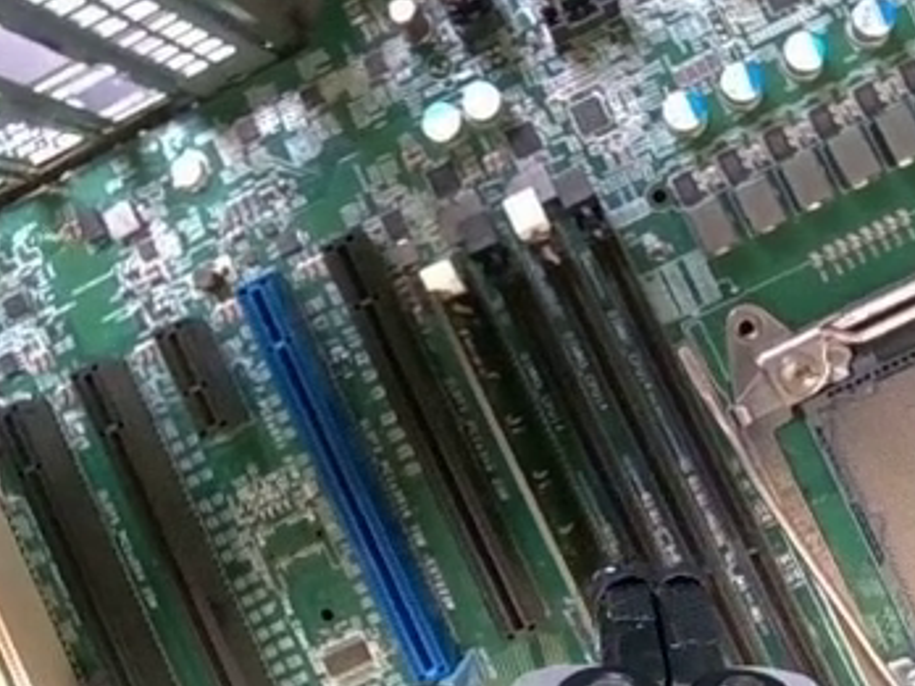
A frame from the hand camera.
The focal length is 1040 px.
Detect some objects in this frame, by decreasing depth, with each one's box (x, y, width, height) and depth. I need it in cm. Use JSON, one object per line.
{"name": "black expansion slot", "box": [152, 318, 98, 118], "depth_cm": 21.4}
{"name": "black memory slot", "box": [473, 242, 190, 323], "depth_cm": 21.2}
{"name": "black memory slot", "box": [442, 281, 165, 308], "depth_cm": 21.1}
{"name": "blue expansion slot", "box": [237, 273, 223, 410], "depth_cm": 21.0}
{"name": "black memory slot", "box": [323, 231, 221, 402], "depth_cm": 20.8}
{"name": "black memory slot", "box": [536, 229, 232, 436], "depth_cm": 20.8}
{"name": "black memory slot", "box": [571, 194, 265, 489], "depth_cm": 20.6}
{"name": "white plastic connector", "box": [502, 189, 50, 55], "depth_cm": 19.8}
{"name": "white plastic connector", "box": [421, 260, 47, 40], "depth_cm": 19.7}

